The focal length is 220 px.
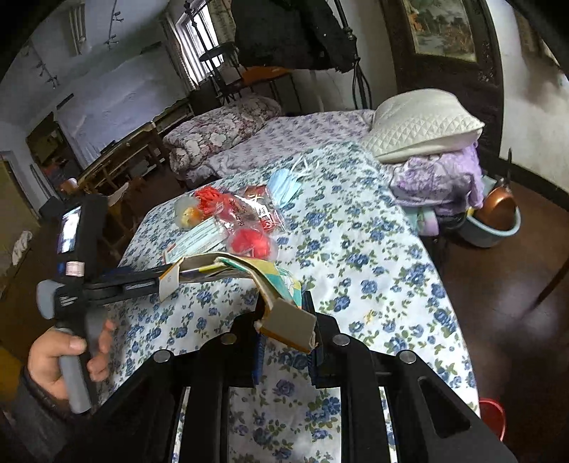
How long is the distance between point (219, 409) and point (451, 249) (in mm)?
929

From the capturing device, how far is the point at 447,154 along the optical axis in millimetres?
371

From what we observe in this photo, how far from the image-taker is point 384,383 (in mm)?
64

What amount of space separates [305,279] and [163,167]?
3137 mm

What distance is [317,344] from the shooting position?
0.079m

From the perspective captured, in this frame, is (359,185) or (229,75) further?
(229,75)

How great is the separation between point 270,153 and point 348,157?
60.6 centimetres

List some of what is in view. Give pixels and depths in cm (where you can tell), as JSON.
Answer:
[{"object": "blue face mask", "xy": [284, 181], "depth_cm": 28.7}, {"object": "blue floral cloth", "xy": [373, 249], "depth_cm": 20.2}, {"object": "red bin", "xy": [493, 416]}, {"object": "white pillow", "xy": [423, 124], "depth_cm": 38.9}, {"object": "blue basin", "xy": [494, 224]}]

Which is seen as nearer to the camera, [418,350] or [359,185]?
[418,350]

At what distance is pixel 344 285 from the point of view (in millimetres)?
187

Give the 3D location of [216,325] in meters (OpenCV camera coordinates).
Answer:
(-0.067, 0.081, 0.196)

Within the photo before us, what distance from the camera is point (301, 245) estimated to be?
0.772 ft

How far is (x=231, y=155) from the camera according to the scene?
1.025 m

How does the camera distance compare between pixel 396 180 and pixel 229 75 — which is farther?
pixel 229 75

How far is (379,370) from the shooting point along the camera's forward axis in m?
0.065

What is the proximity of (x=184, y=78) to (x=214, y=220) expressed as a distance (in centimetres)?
330.0

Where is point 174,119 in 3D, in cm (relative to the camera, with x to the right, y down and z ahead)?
(-171.4, -189.9, 268.7)

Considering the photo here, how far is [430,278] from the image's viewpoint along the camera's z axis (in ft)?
0.528
